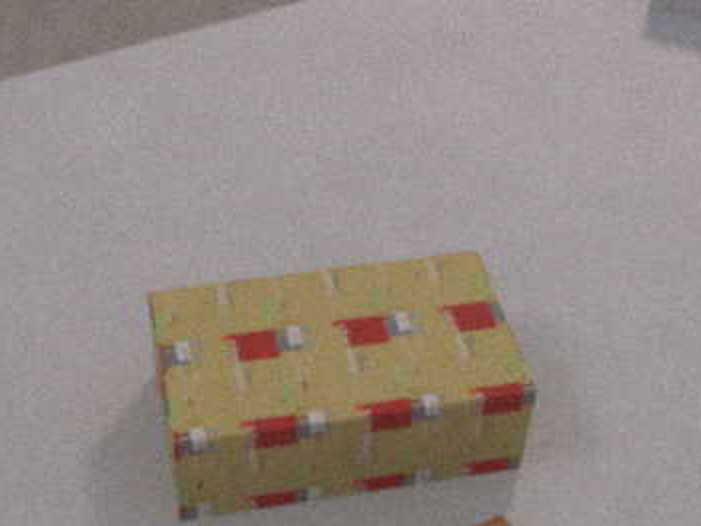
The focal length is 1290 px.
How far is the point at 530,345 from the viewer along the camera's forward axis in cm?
68.1

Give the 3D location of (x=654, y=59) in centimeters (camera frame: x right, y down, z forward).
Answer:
(20.2, -13.5, 87.4)

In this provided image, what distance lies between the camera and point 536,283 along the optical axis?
71.5 centimetres

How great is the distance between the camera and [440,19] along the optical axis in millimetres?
897

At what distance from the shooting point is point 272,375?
582mm

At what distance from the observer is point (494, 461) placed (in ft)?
2.007

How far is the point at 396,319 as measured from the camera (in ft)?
2.002

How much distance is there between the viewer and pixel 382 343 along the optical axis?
1.964 feet

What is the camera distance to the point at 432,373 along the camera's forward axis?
58.7 cm

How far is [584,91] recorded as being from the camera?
2.772 ft
